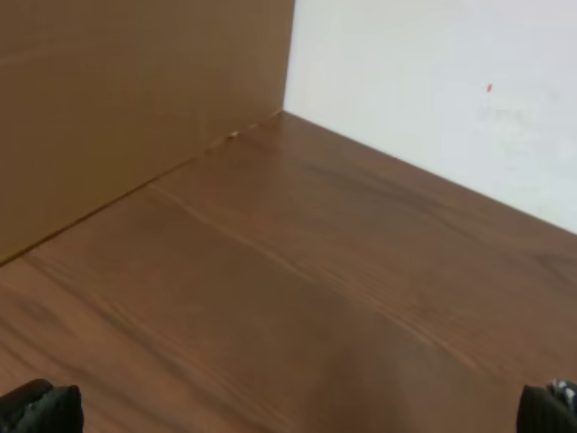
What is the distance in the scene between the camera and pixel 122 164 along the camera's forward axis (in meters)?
0.658

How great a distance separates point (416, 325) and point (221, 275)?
236 millimetres

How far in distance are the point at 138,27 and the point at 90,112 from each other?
113 millimetres

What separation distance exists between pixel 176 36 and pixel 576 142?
0.564 meters

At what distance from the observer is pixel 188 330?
518 mm

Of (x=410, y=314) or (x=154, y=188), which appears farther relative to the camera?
(x=154, y=188)

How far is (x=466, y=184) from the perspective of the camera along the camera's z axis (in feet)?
2.620

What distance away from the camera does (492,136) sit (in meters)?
0.739

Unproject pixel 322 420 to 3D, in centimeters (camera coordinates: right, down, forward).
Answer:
(3.2, 19.2, 45.0)

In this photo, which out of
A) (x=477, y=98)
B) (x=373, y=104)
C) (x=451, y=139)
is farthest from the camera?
(x=373, y=104)

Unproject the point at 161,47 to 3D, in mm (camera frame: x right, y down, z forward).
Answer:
(-159, -211, 625)

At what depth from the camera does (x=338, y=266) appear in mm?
618

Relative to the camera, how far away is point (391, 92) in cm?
80.1

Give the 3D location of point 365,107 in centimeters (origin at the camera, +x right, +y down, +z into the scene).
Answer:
(13.3, -18.6, 84.1)

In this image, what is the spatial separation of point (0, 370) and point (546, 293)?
62.7 cm

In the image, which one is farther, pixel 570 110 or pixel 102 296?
pixel 570 110

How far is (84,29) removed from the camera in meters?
0.527

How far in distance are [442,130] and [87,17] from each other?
52.8cm

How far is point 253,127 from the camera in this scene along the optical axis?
34.69 inches

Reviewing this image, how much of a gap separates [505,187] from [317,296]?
389 millimetres

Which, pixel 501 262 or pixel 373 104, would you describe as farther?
pixel 373 104

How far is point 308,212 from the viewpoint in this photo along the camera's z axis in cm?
70.1

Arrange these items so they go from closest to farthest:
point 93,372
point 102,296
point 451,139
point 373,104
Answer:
point 93,372, point 102,296, point 451,139, point 373,104
